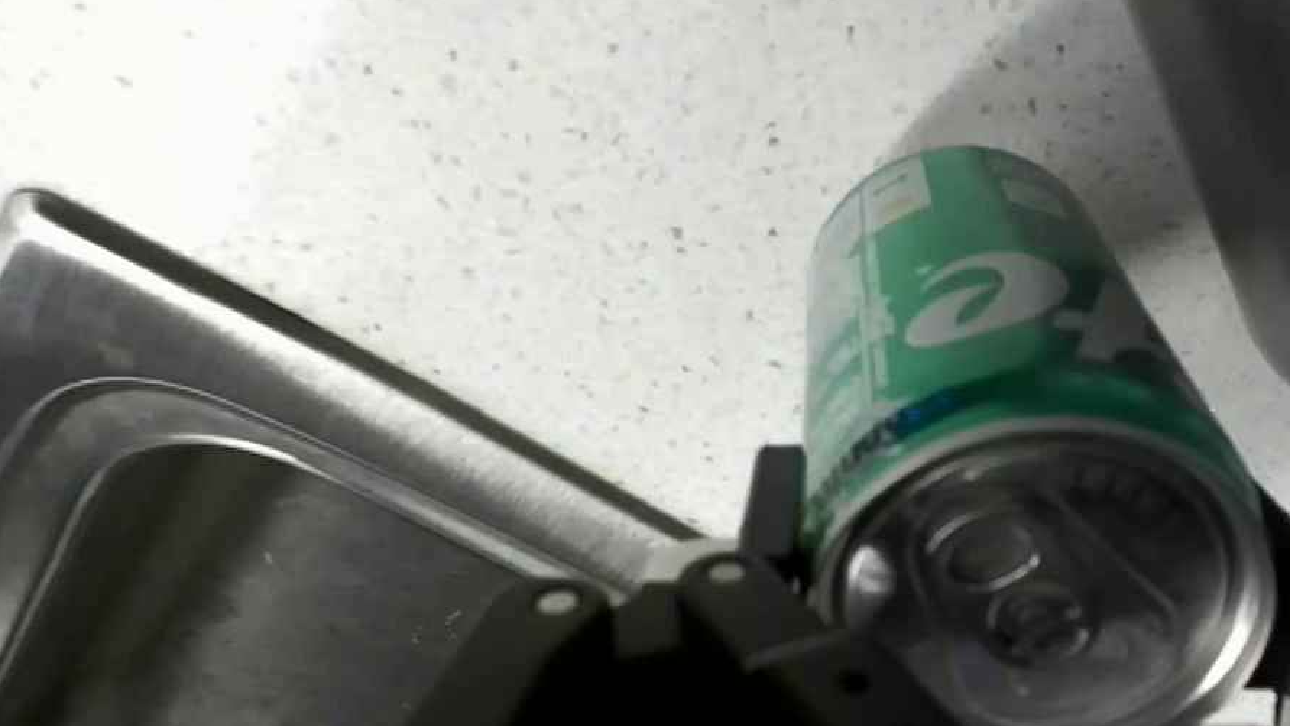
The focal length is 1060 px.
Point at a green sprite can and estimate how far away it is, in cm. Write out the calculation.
Location: (1034, 540)
Opposite edges: (815, 584), (1175, 358)
Size in pixels = sqrt((1175 - 815)^2 + (584 - 358)^2) = 425 px
Physical size: about 5.4 cm
Distance from the camera = focal length * physical size / size in pixels = 1060 * 5.4 / 425 = 13.5 cm
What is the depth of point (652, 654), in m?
0.118
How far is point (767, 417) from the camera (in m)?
0.269
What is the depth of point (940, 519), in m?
0.128
